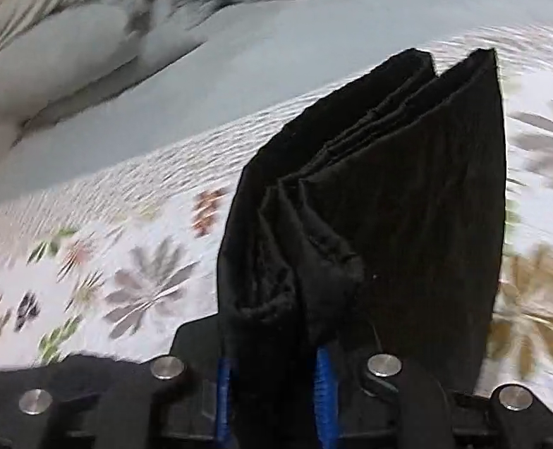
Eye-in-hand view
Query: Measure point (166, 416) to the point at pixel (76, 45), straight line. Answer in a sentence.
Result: A straight line from point (166, 416) to the point at pixel (76, 45) would be 1.241 m long.
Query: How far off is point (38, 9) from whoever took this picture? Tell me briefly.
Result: The photo places point (38, 9) at a depth of 1.041 m.
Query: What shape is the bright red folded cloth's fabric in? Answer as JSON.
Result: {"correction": "the folded cloth is black, not bright red", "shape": "folded in layers"}
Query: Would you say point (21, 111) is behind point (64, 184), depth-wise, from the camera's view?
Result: Yes
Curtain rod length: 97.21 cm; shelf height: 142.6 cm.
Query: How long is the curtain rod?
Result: The curtain rod is 97.21 cm long.
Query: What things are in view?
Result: In view are a folded dark cloth, a gripper with blue parts, a white surface with a floral pattern, and some grey fabric behind it.
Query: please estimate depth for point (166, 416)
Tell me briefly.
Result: From the lens, point (166, 416) is about 0.072 m away.
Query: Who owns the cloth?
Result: The photo can't show who owns the cloth, so I can't tell.
